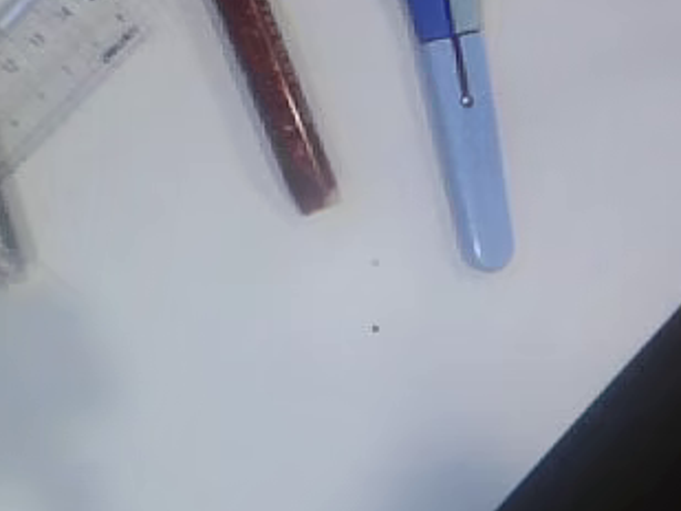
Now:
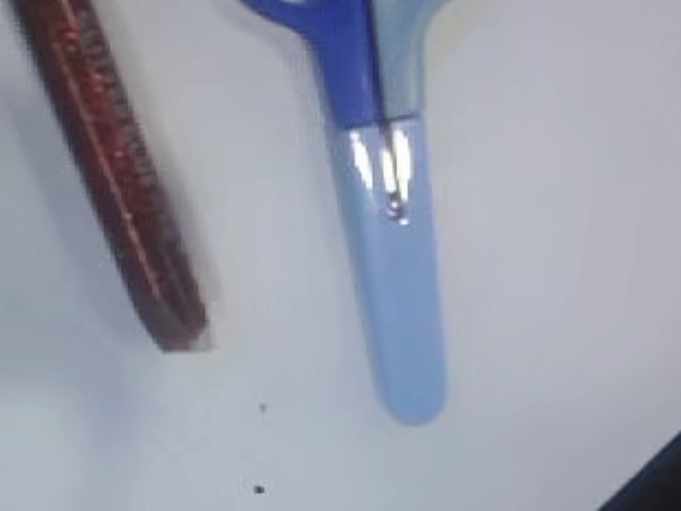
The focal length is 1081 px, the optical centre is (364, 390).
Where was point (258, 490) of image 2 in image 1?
[372, 328]
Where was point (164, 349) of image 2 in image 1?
[303, 212]
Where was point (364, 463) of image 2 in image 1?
[451, 304]
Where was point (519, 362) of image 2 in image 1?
[565, 223]
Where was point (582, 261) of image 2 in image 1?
[608, 143]
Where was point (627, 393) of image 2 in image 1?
[651, 248]
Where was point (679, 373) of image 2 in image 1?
out of view
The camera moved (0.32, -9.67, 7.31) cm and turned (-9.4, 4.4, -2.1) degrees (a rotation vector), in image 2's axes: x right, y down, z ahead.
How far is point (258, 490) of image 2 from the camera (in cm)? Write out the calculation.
Same point in image 1: (372, 328)
Lens distortion: small
Without the rotation = (372, 328) rotated by (9.4, -4.4, 2.1) degrees = (294, 145)
Parallax in y = 145 - 490 = -345 px
Pixels from centre = 145 - 390 = -245 px
Depth = (focal length * move down - pixels from centre * move ahead) / parallax = (1081 * (-9.67) - (-245) * 7.31) / (-345) = (-10453.27 - (-1790.95)) / (-345) = -8662.32 / (-345) = 25.1 cm
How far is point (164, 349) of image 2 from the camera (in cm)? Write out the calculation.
Same point in image 1: (303, 212)
Lens distortion: small
Without the rotation = (303, 212) rotated by (9.4, -4.4, 2.1) degrees = (225, 17)
Parallax in y = 17 - 349 = -332 px
Pixels from centre = 17 - 390 = -373 px
Depth = (focal length * move down - pixels from centre * move ahead) / parallax = (1081 * (-9.67) - (-373) * 7.31) / (-332) = (-10453.27 - (-2726.63)) / (-332) = -7726.64 / (-332) = 23.3 cm
